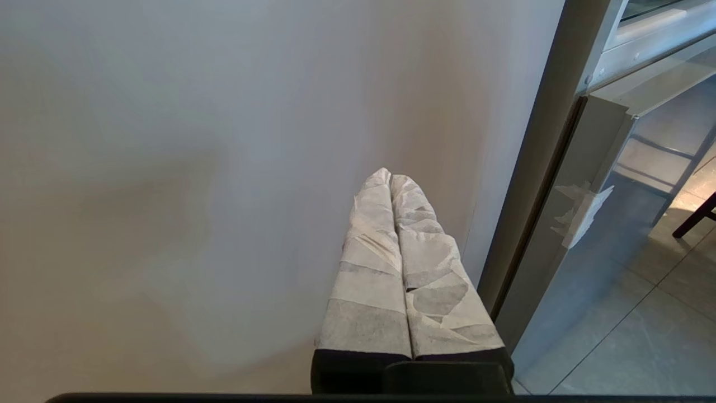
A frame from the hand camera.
Operator: How far is it from the beige cabinet door at x=168, y=168 over to the spot at pixel x=649, y=351?
Robot: Approx. 1303 millimetres
Operator: Please give distance of the spot at pixel x=438, y=164 from the spot at pixel x=109, y=285.
Robot: Approx. 284 millimetres
Operator: Find the distance between the beige cabinet door at x=168, y=168 and the camera.
Robot: Approx. 204 millimetres
Operator: What depth does the camera see the spot at pixel x=116, y=200 at?
Robot: Approx. 197 millimetres
Operator: Estimate how far from the lens the spot at pixel x=147, y=76 is.
Robot: Approx. 174 millimetres
